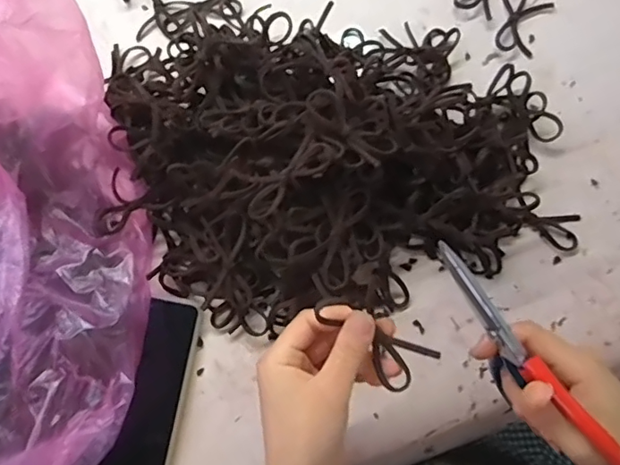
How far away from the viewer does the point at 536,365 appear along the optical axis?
30.5 centimetres

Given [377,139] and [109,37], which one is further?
[109,37]

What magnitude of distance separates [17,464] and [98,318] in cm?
9.2

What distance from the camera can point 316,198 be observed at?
1.269 ft

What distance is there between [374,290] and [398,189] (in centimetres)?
8.0

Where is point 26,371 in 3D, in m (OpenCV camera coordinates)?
(-0.175, 0.086, 0.320)

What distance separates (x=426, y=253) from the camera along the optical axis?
42.6 cm

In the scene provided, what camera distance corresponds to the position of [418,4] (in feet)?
1.58

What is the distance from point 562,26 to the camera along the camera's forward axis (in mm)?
478

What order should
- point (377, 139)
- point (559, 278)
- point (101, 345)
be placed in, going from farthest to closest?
point (559, 278), point (377, 139), point (101, 345)

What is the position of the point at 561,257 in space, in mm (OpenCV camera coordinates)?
(197, 19, 428)

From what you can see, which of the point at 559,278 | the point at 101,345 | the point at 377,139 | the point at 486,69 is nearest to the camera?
the point at 101,345

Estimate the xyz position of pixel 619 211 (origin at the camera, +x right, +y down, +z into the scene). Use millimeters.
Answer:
(248, -17, 440)

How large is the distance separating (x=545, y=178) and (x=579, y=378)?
185 millimetres

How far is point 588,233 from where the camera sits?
0.43 m

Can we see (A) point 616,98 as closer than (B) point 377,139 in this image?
No

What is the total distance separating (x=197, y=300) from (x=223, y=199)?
0.08m

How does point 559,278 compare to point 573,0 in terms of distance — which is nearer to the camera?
point 559,278

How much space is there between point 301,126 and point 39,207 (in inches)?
7.74

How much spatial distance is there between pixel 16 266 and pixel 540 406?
1.044 feet

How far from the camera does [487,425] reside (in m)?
0.40

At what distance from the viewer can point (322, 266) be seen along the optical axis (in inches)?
14.80

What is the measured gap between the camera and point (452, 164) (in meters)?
0.40
